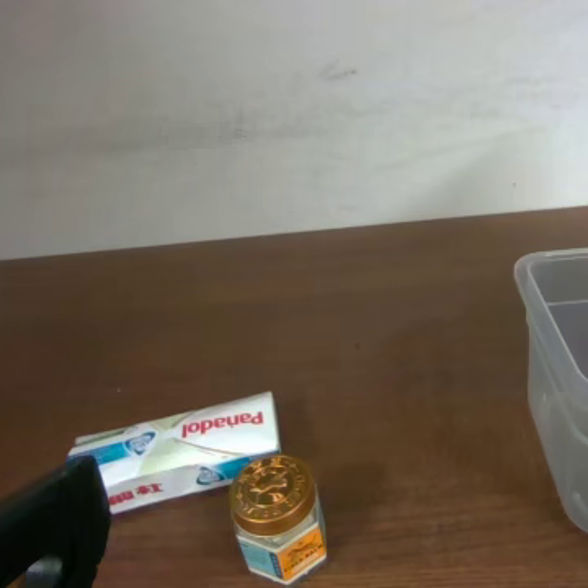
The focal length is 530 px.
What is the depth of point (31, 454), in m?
0.35
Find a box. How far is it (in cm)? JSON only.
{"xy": [167, 458], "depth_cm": 29.6}
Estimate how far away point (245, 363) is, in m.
0.42
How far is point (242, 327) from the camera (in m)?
0.47
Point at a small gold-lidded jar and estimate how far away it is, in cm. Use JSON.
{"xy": [273, 497], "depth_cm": 23.8}
